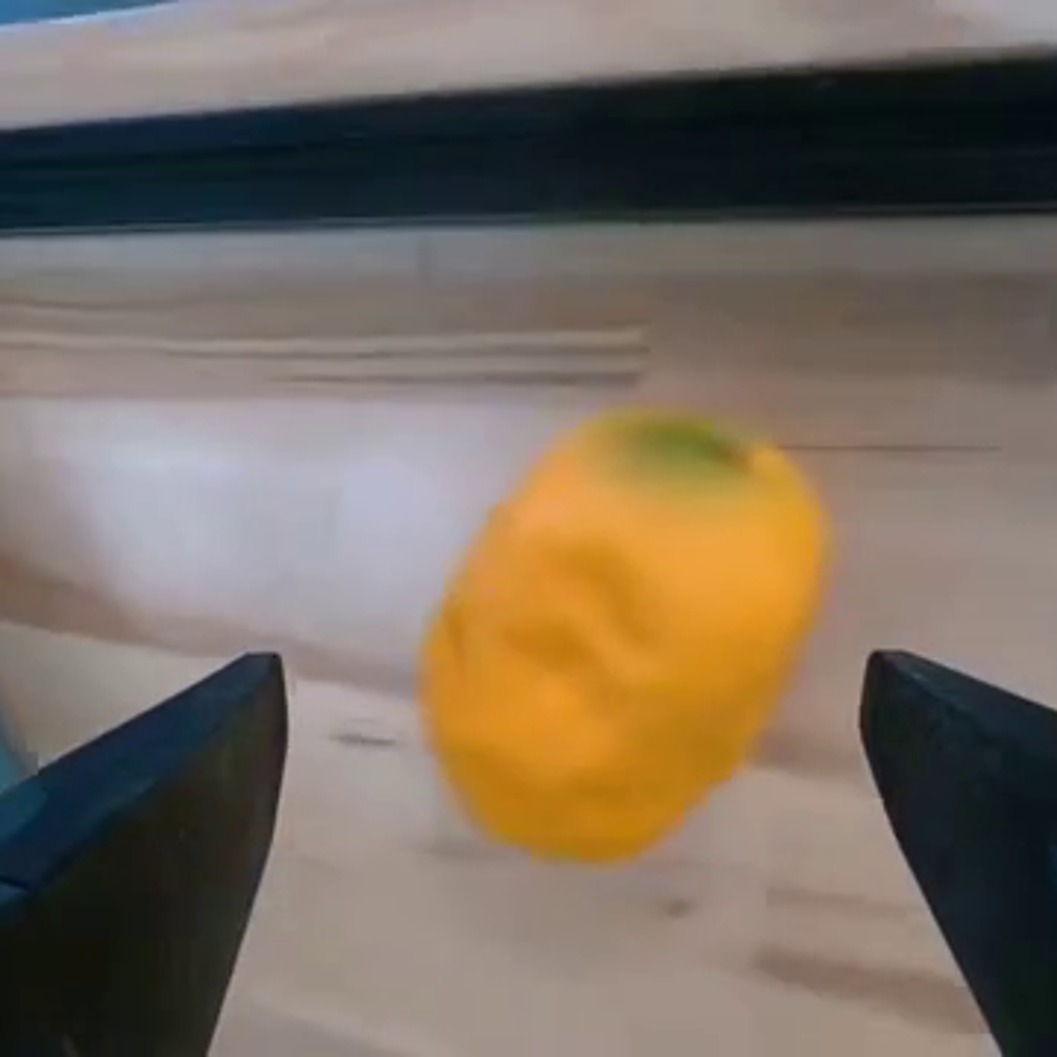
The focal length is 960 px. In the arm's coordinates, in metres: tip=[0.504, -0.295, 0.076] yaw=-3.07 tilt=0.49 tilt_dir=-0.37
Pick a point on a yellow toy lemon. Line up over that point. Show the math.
Yellow toy lemon: pixel (632, 597)
Where the gripper would land: (647, 648)
Gap right in the picture: about -0.003 m
Gap up in the picture: about 0.006 m
Picture right, in the arm's axes = (cos(yaw), sin(yaw)) = (cos(-3.07), sin(-3.07)) = (-0.997, -0.072)
Picture up, in the arm's axes = (-sin(yaw), cos(yaw)) = (0.072, -0.997)
Move = gap right * picture right + gap up * picture up = -0.003 * (-0.997, -0.072) + 0.006 * (0.072, -0.997) = (0.003, -0.006) m
Goal = tip + move = (0.504, -0.295) + (0.003, -0.006) = (0.507, -0.301) m
Length of the move = sqrt(0.003^2 + (-0.006)^2) = 0.007 m
Lined up already (within 0.02 m)? 0.007 < 0.02, so yes
